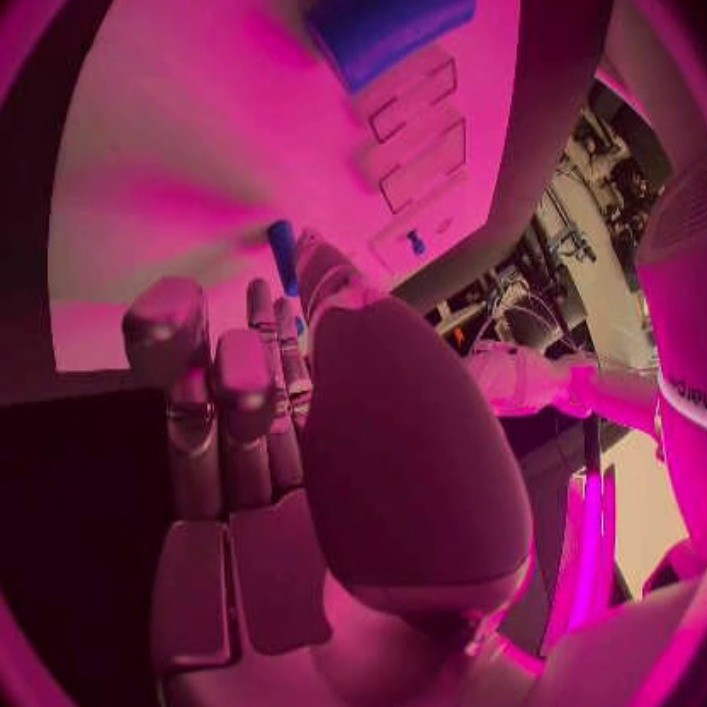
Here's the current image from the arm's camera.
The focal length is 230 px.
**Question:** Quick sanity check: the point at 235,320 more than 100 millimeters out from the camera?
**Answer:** Yep

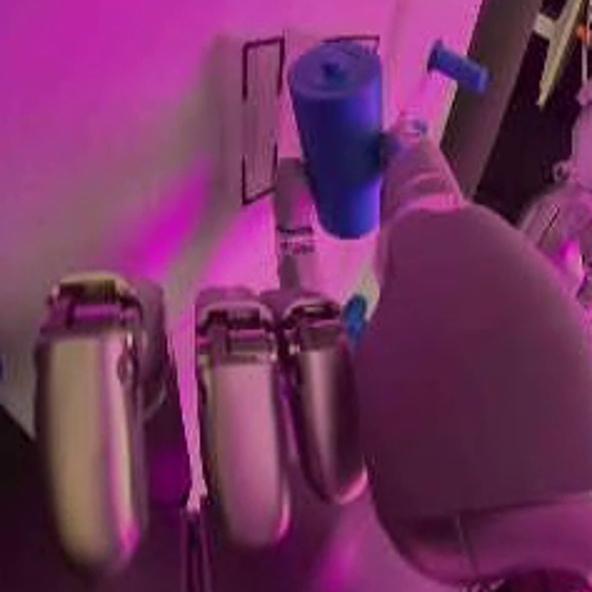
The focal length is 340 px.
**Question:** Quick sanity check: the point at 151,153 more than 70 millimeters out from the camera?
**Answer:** Yep

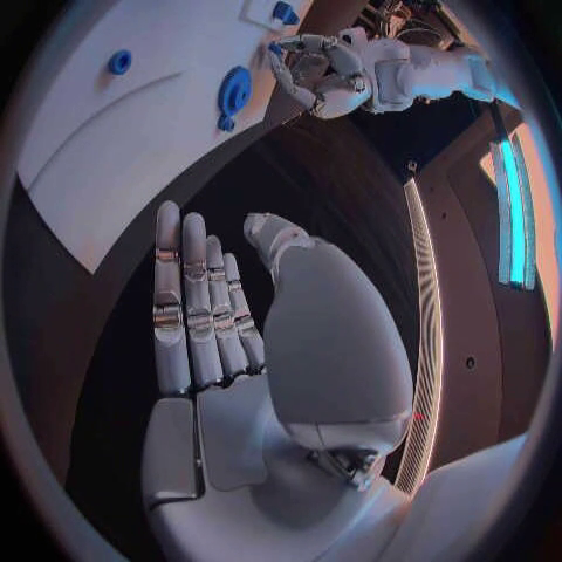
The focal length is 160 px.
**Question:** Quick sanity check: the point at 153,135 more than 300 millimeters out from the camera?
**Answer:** Nope

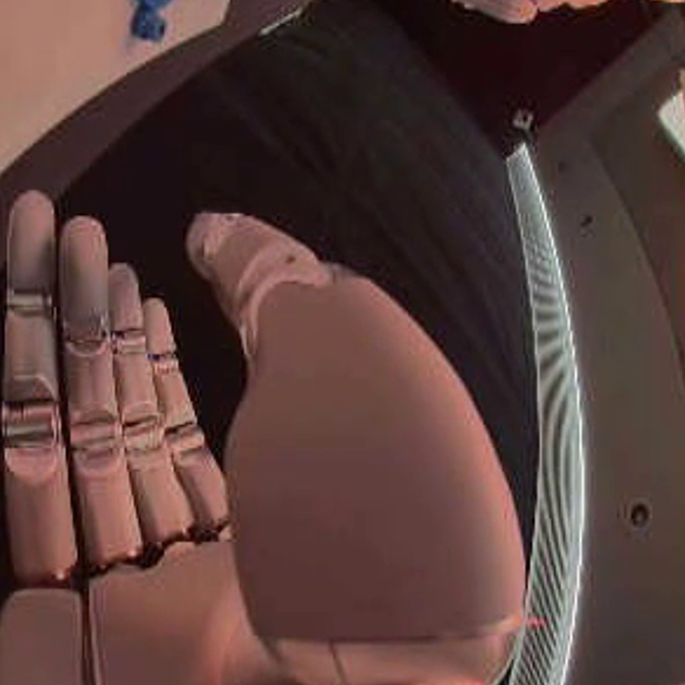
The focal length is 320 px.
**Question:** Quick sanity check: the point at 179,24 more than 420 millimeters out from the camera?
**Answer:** Nope

